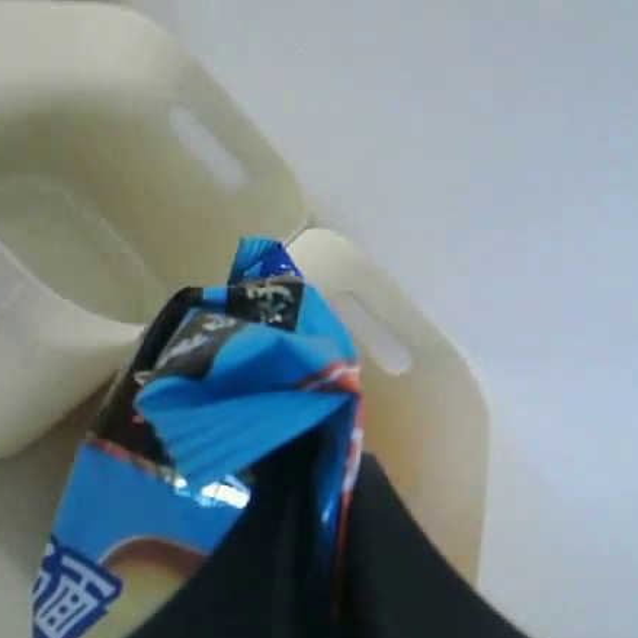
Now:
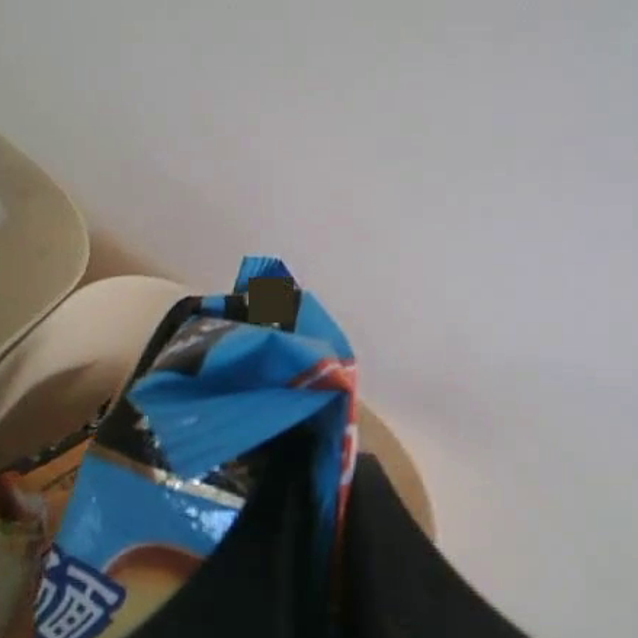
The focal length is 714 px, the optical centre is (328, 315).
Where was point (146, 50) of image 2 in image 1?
[370, 93]
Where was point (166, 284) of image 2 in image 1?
[346, 235]
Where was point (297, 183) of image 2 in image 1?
[443, 184]
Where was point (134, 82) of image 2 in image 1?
[356, 110]
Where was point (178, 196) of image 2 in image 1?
[363, 183]
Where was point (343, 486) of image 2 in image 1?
on the gripper
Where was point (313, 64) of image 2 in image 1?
[470, 115]
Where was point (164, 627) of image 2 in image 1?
on the gripper
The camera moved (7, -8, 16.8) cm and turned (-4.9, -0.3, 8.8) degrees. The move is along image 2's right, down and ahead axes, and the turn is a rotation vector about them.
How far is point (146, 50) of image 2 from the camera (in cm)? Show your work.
Match in image 1: (370, 93)
Lens distortion: small
With the camera's turn undone = (370, 93) rotated by (4.9, 0.3, -8.8) degrees = (335, 20)
Shift in x = 335 − 146 = 189 px
Pixels from centre = 335 − 328 = 7 px
Depth = (focal length × move right − pixels from centre × move ahead) / shift = (714 × 7 − 7 × 16.8) / 189 = (4998 − 117.6) / 189 = 4880.4 / 189 = 25.8 cm
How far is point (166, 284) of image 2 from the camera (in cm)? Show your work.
Match in image 1: (346, 235)
Lens distortion: small
With the camera's turn undone = (346, 235) rotated by (4.9, 0.3, -8.8) degrees = (333, 171)
Shift in x = 333 − 166 = 167 px
Pixels from centre = 333 − 328 = 5 px
Depth = (focal length × move right − pixels from centre × move ahead) / shift = (714 × 7 − 5 × 16.8) / 167 = (4998 − 84) / 167 = 4914 / 167 = 29.4 cm
